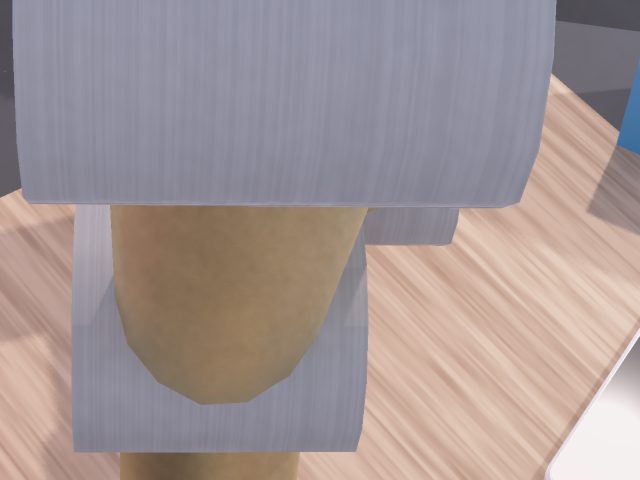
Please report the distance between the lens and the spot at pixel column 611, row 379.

roughly 29.0 inches

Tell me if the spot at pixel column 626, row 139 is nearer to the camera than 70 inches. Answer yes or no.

yes

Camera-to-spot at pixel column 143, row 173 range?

roughly 10.7 inches

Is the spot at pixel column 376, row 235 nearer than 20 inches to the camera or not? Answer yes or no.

no

